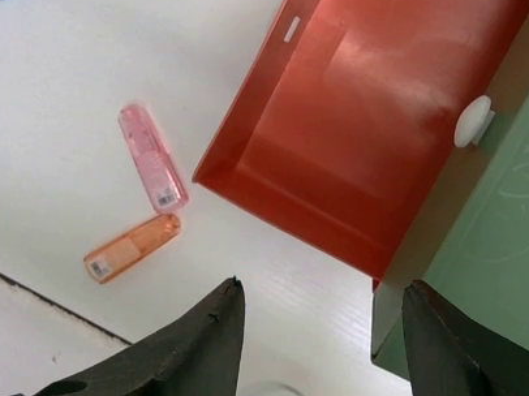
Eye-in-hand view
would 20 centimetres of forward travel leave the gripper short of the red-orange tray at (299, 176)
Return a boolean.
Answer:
false
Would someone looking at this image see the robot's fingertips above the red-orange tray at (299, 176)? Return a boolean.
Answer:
false
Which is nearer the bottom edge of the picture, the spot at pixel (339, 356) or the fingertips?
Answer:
the spot at pixel (339, 356)
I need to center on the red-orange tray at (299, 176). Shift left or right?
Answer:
left
